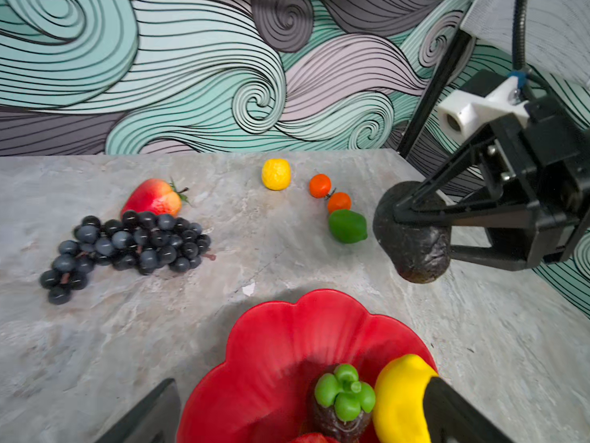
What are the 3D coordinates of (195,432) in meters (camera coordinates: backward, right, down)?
(-0.192, -0.073, 0.145)

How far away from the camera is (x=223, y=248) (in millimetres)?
378

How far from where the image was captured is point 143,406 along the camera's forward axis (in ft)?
0.250

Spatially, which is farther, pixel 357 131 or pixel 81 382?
pixel 357 131

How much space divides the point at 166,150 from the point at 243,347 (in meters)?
0.419

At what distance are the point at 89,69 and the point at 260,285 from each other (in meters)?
0.394

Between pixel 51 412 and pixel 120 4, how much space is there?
0.460 meters

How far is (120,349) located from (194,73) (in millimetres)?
417

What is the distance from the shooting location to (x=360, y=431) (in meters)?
0.217

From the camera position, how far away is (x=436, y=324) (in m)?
0.371

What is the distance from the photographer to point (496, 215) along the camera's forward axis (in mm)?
153

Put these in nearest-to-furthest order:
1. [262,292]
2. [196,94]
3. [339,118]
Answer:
[262,292] < [196,94] < [339,118]

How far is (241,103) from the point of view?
0.549 meters

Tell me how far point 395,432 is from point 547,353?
13.26 inches

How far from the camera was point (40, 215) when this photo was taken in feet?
1.141

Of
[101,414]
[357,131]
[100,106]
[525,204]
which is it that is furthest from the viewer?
[357,131]

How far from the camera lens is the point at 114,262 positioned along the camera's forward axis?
307 mm

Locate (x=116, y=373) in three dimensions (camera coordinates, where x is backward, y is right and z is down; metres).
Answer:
(-0.245, -0.164, 0.131)

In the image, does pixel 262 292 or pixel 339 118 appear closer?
pixel 262 292

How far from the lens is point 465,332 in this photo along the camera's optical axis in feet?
1.222

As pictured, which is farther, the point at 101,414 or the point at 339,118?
the point at 339,118

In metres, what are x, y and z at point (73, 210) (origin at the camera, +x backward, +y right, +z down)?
(-0.365, -0.294, -0.013)

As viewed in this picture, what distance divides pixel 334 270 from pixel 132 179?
0.341 m
